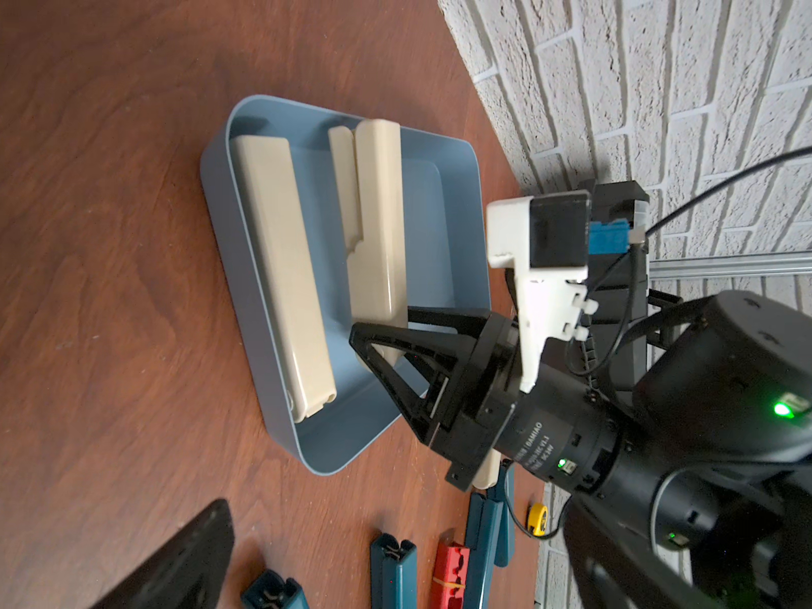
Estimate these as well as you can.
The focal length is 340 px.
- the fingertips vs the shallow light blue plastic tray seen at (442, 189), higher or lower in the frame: lower
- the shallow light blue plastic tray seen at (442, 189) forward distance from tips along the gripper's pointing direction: 0.327 metres
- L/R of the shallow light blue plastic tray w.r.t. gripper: right
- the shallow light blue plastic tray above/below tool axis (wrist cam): up 0.032 metres
